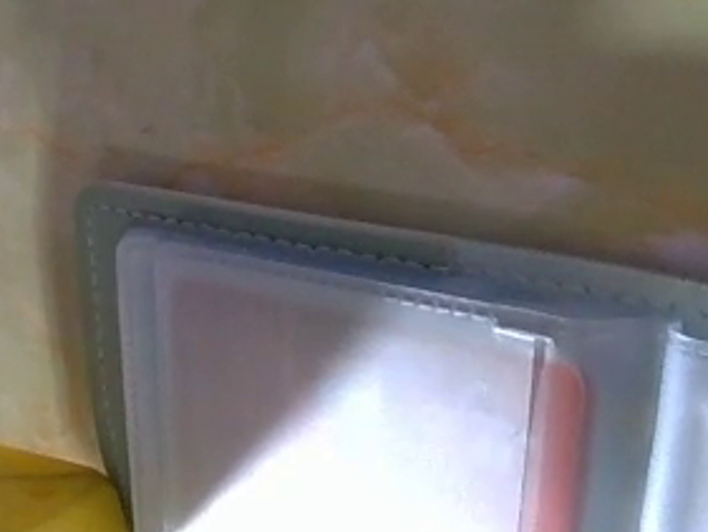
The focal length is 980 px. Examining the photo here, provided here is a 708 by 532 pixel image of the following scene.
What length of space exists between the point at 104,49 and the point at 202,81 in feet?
0.059

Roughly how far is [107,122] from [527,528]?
80 millimetres

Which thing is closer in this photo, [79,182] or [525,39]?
[525,39]

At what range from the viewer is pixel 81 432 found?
163 millimetres

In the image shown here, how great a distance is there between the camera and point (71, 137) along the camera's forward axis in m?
0.145

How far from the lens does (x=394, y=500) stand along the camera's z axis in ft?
0.419

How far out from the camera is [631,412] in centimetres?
10.6

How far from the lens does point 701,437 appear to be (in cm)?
10.3

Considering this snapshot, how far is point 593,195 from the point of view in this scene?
0.354 ft

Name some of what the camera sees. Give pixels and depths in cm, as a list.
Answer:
- red credit card [553, 490]: 11.3 cm

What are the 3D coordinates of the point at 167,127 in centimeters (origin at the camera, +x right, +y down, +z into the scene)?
(-2.6, -1.9, 13.5)

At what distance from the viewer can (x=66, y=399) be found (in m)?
0.162

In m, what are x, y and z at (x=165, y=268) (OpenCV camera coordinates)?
(-0.027, 0.000, 0.137)

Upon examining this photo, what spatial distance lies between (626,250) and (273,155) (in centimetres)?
4.6

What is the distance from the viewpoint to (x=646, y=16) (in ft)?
0.329

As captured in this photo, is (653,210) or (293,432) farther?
(293,432)

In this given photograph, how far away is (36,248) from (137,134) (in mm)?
31

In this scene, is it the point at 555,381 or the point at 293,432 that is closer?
the point at 555,381
